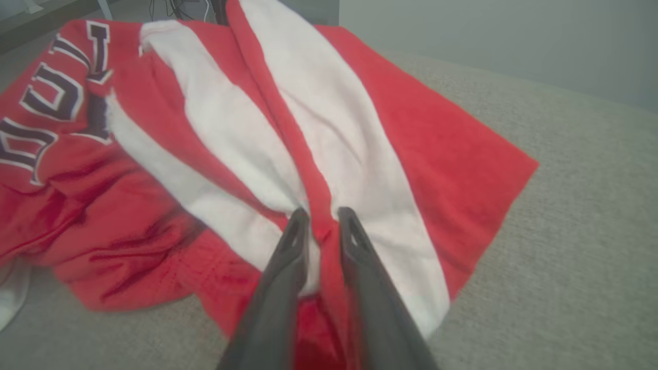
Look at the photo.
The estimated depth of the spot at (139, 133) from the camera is 120 mm.
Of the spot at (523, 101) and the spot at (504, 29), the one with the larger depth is the spot at (504, 29).
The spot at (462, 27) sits 450 mm from the camera.
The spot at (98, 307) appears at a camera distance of 108 mm.
